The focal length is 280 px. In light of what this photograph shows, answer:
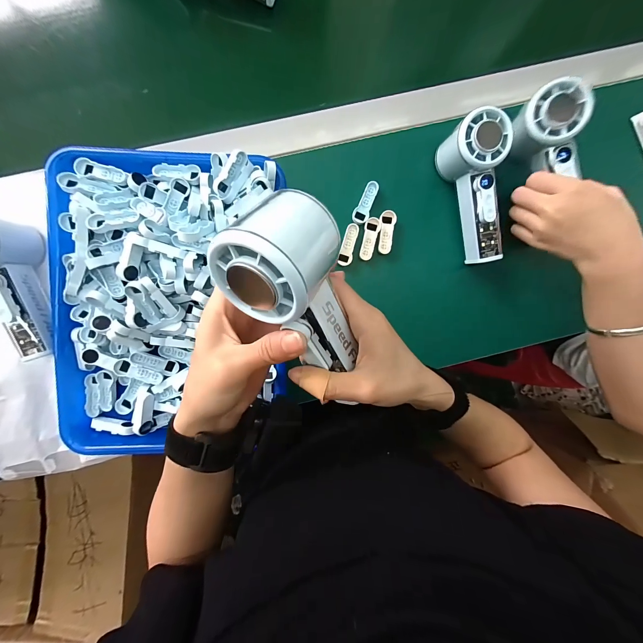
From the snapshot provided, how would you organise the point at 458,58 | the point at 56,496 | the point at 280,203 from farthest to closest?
the point at 458,58
the point at 56,496
the point at 280,203

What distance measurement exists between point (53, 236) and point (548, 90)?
528mm

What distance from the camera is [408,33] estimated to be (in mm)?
950

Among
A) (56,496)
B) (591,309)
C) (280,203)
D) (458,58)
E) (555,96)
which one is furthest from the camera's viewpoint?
(458,58)

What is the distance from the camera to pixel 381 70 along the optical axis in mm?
1033

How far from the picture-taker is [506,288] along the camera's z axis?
1.302 ft

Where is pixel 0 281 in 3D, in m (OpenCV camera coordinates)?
(-0.322, -0.040, 0.278)

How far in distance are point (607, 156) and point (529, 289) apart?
0.689 feet

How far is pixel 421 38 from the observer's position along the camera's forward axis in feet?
3.106

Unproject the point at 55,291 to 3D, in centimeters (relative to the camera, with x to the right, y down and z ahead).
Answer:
(-28.5, -3.2, 29.7)

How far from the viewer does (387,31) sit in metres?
0.964

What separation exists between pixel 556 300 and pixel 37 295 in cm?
62.2

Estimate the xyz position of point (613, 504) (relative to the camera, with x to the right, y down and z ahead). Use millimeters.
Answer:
(739, 463, 701)

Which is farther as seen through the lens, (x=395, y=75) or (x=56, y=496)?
(x=395, y=75)

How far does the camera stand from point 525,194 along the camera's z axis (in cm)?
30.4

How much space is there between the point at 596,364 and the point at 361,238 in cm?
31.6

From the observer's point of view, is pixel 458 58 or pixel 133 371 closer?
pixel 133 371

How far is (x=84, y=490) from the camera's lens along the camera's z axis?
55.2 centimetres

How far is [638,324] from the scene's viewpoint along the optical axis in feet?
0.914

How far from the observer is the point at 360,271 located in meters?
0.342

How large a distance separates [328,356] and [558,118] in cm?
33.8

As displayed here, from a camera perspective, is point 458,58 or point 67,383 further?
point 458,58

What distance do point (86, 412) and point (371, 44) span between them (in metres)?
1.368
